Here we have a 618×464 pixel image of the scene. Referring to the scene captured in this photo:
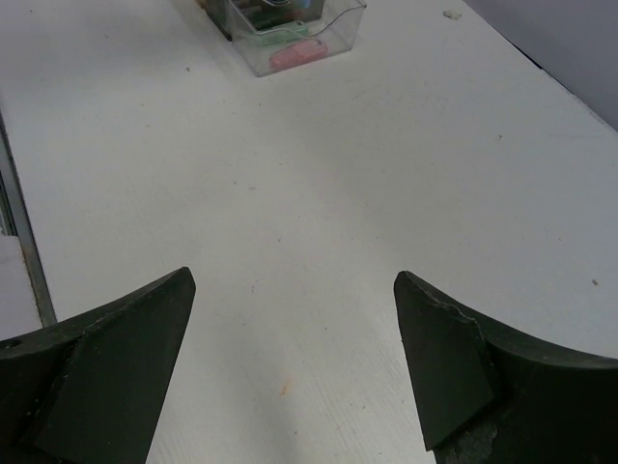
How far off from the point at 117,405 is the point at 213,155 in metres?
0.349

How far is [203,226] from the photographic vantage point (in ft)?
1.205

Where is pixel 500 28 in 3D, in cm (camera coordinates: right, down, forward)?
(32.6, -35.6, 63.8)

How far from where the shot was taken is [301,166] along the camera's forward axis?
0.420 meters

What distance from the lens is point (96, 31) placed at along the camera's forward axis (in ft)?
1.592

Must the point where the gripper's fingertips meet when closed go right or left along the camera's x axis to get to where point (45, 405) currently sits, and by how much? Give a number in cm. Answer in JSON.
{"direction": "left", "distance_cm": 4.1}

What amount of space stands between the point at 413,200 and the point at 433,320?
0.326m

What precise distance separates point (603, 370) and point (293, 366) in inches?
11.34

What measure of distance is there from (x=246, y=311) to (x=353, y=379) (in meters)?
0.108

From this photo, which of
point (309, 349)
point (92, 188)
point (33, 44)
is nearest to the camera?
point (309, 349)

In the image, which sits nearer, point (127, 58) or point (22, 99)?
point (22, 99)

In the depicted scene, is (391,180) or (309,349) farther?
(391,180)

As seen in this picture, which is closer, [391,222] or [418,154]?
[391,222]

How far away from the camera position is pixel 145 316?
10.8 centimetres

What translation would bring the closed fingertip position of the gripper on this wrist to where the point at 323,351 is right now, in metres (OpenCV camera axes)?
(0.018, 0.081, 0.175)

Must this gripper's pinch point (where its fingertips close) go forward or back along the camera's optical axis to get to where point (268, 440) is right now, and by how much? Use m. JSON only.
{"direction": "forward", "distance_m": 0.137}

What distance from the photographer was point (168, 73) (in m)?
0.464

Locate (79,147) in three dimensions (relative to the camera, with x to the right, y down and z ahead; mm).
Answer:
(-242, -95, 394)

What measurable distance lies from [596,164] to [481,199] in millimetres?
191

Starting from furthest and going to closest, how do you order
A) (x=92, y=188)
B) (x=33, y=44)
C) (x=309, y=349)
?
1. (x=33, y=44)
2. (x=92, y=188)
3. (x=309, y=349)

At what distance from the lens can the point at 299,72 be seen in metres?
0.496

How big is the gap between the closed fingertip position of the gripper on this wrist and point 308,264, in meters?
0.214

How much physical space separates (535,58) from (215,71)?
0.513 metres

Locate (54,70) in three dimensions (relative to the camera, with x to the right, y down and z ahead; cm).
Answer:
(-30.2, -19.8, 44.3)

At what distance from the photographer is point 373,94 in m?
0.494

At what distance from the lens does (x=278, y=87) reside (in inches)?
18.77

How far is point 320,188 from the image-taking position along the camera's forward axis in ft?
1.341
